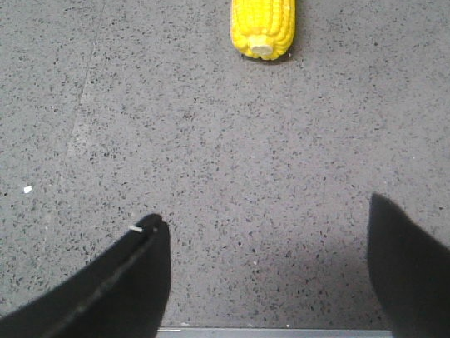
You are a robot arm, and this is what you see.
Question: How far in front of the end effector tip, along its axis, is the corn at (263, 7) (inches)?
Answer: Roughly 8.9 inches ahead of the tips.

